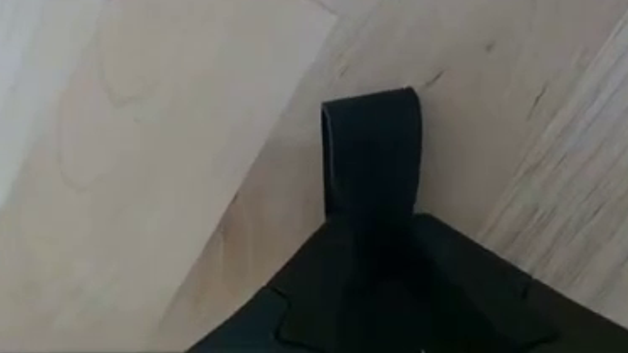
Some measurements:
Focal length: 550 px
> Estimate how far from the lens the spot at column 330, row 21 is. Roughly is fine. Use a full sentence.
The spot at column 330, row 21 lies at roughly 11cm from the camera.
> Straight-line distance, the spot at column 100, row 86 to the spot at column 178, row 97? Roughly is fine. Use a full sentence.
The direct distance between the spot at column 100, row 86 and the spot at column 178, row 97 works out to 2cm.
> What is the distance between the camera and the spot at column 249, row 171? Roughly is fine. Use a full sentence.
In this image, the depth of the spot at column 249, row 171 is roughly 12cm.
